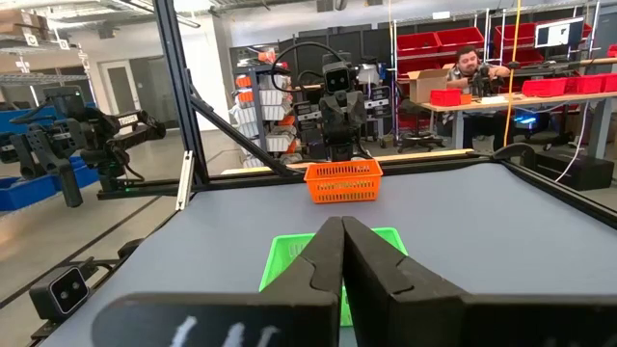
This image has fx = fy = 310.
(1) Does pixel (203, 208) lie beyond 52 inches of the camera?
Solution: No
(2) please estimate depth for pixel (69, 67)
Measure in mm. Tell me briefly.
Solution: In this image, the depth of pixel (69, 67) is roughly 3939 millimeters.
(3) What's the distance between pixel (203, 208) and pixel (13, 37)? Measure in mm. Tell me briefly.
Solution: The actual distance between pixel (203, 208) and pixel (13, 37) is close to 3928 millimeters.
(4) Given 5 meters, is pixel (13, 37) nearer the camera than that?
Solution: Yes
